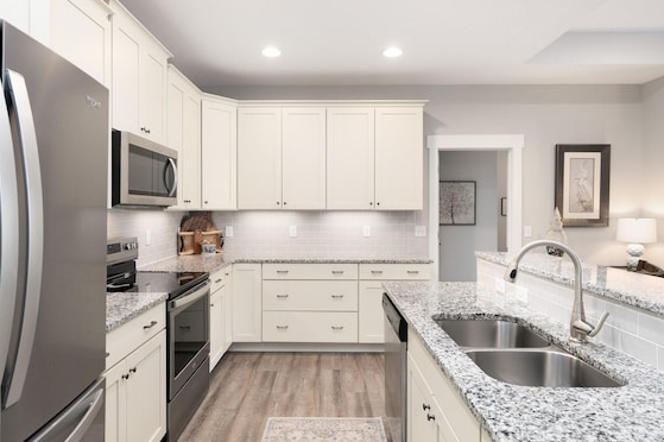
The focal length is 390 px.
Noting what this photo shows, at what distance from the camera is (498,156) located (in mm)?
6301

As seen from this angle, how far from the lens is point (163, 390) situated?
6.99ft

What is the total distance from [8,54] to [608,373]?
1.66 metres

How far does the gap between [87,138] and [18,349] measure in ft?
1.93

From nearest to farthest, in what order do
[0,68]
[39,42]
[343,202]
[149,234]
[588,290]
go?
[0,68], [39,42], [588,290], [149,234], [343,202]

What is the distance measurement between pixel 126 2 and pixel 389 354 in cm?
275

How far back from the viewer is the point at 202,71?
3.81m

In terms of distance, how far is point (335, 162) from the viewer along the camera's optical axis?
13.0 feet

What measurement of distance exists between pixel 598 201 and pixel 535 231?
739 millimetres

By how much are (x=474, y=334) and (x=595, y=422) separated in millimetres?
901

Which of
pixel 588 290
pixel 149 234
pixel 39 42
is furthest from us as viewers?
pixel 149 234

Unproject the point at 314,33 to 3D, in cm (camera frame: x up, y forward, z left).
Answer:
(143, 299, 14)

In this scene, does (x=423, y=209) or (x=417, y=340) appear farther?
(x=423, y=209)

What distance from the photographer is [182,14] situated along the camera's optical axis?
2676 mm

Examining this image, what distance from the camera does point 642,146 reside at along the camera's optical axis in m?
4.31

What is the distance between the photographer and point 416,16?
2705mm

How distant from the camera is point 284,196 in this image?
3974 millimetres

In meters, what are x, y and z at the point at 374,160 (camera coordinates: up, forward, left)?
(0.60, 3.94, -0.42)

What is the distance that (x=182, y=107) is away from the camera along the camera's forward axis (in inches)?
127

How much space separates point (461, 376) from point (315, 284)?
108 inches

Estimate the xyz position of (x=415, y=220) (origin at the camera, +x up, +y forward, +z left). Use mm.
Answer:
(8, 4276, -893)

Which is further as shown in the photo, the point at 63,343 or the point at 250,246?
the point at 250,246

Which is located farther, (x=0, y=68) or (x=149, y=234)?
(x=149, y=234)
